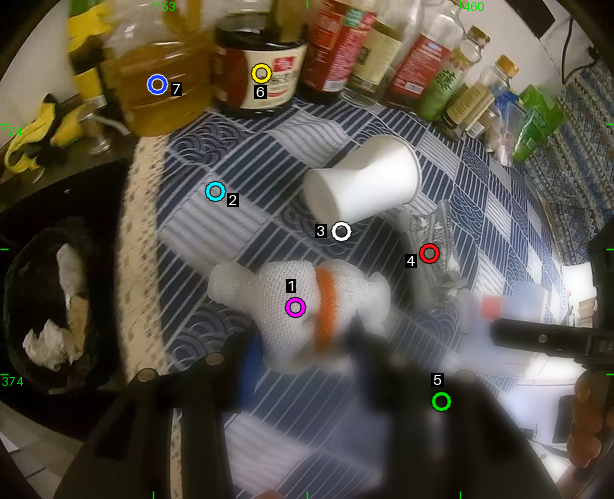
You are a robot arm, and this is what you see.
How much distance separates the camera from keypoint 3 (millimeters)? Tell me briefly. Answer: Close to 214 mm.
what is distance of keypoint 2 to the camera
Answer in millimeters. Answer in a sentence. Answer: Keypoint 2 sits about 197 mm away.
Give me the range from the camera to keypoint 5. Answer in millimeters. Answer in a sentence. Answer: I'd estimate 61 mm.
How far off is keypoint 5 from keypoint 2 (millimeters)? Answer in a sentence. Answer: It comes to 217 mm.
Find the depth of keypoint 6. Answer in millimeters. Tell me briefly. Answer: 171 mm from the camera.
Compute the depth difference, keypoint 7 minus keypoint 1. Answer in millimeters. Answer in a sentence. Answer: Keypoint 7 is farther by 46 mm.
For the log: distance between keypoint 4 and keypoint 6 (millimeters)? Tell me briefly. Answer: Best guess: 227 mm.
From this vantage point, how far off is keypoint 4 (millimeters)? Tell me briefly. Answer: Depth: 183 mm.
